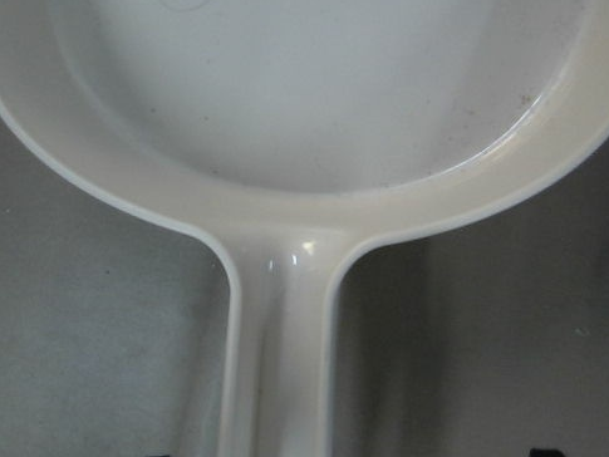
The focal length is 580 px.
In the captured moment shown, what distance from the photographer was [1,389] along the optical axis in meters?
0.23

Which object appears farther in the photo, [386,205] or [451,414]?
[451,414]

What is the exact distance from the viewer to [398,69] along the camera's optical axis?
0.684 feet

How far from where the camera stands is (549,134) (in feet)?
0.61

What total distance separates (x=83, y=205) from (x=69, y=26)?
64 mm

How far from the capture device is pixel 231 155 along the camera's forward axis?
213 mm

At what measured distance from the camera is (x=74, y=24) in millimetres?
210

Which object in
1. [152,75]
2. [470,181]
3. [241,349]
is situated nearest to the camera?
[241,349]

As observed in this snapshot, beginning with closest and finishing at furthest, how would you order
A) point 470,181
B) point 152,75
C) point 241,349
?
point 241,349 < point 470,181 < point 152,75

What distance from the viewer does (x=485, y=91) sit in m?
0.20

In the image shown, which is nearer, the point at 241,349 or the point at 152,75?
the point at 241,349

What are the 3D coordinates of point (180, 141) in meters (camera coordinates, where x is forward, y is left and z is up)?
(0.213, 0.045, 0.032)

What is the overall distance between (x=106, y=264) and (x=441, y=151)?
133 millimetres

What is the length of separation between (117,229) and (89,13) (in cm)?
7.8

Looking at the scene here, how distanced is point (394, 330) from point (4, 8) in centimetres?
17.3

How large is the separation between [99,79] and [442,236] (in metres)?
0.14

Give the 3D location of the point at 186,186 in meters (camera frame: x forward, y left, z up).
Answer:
(0.203, 0.041, 0.015)

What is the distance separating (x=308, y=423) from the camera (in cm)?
16.8

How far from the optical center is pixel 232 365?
0.558 ft

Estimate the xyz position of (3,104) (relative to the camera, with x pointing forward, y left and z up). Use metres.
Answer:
(0.179, 0.091, 0.038)

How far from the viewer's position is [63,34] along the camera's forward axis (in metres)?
0.21

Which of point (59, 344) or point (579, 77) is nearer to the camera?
point (579, 77)

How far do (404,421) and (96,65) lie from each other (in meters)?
0.17
